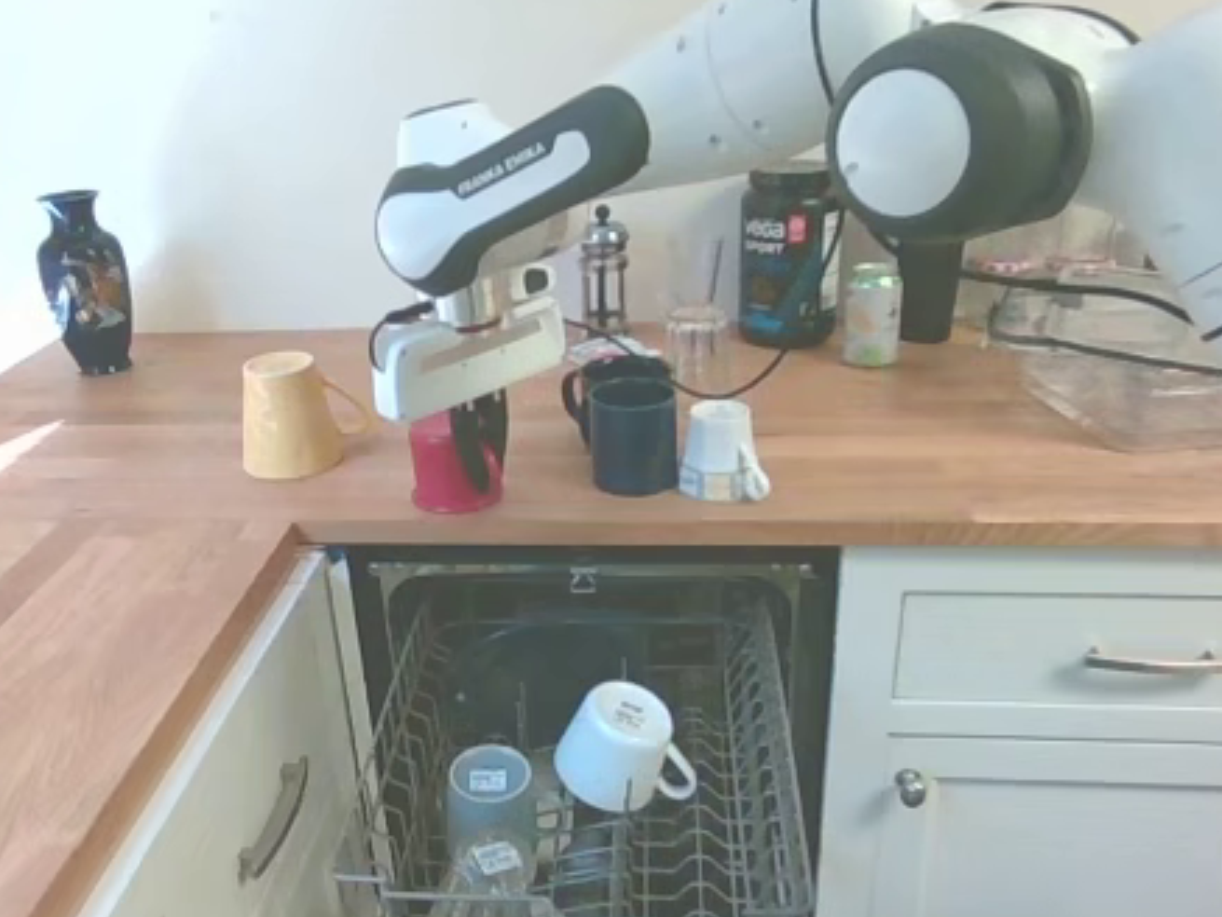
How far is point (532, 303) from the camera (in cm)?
101.2
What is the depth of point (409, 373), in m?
0.956
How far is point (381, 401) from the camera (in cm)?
97.1
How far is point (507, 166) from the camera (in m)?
0.747
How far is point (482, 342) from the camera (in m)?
1.002
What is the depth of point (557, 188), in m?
0.729
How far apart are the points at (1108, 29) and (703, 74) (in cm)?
21.2
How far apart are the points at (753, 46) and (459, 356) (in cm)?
41.8
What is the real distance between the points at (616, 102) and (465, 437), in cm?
41.3
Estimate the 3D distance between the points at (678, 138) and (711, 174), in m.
0.041
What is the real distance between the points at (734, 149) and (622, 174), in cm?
7.0
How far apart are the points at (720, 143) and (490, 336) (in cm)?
36.0
